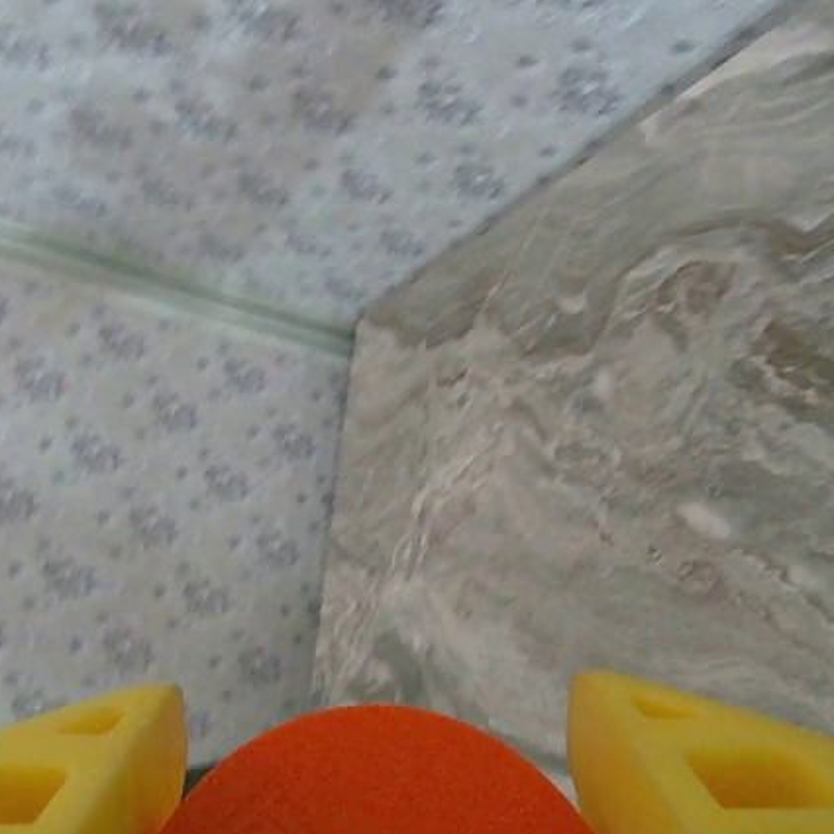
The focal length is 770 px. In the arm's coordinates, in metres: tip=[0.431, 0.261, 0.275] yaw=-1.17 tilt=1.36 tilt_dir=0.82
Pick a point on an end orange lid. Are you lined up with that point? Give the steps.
End orange lid: pixel (360, 797)
Spot straight below the gripper: (374, 714)
Offset right in the picture ≈ 0.008 m
Offset up in the picture ≈ -0.012 m
Picture right, in the arm's axes = (cos(yaw), sin(yaw)) = (cos(-1.17), sin(-1.17)) = (0.390, -0.921)
Picture up, in the arm's axes = (-sin(yaw), cos(yaw)) = (0.921, 0.390)
Move = offset right * picture right + offset up * picture up = 0.008 * (0.390, -0.921) + (-0.012) * (0.921, 0.390) = (-0.008, -0.012) m
Goal = tip + move = (0.431, 0.261) + (-0.008, -0.012) = (0.423, 0.249) m
Distance to move = sqrt((-0.008)^2 + (-0.012)^2) = 0.014 m
Lined up (within 0.02 m)? 0.014 < 0.02, so yes
